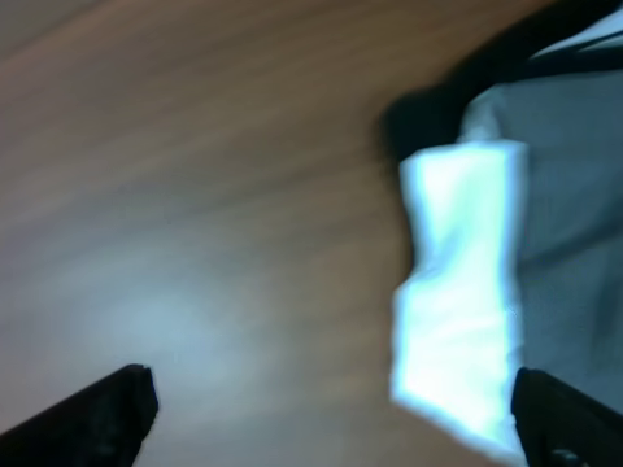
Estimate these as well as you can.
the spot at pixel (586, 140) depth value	21 cm.
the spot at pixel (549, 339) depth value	21 cm.
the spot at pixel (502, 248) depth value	22 cm.
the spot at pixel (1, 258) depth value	39 cm.
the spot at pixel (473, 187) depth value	22 cm.
